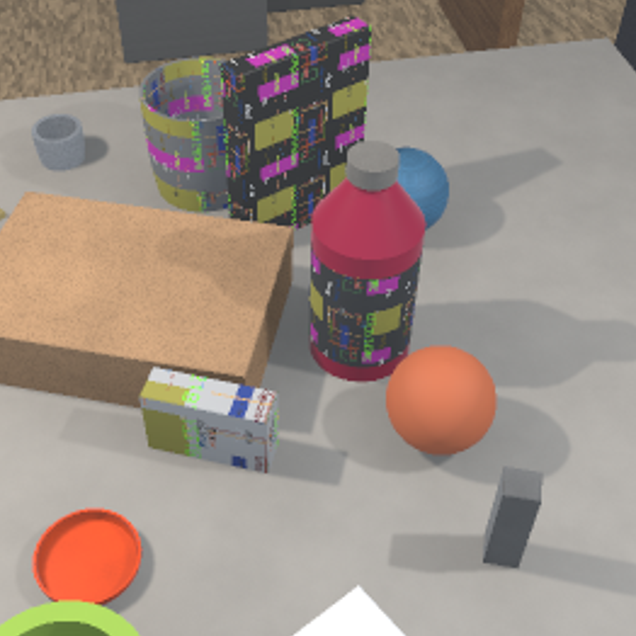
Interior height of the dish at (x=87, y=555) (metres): 0.007
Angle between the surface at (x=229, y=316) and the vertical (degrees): 90
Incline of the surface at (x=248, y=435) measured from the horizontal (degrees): 90
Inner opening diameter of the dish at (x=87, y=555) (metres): 0.057
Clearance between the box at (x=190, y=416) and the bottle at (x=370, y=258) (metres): 0.067
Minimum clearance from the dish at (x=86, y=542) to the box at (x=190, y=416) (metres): 0.054
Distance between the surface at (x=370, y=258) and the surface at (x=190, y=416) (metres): 0.141
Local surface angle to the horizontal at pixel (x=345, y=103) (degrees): 90
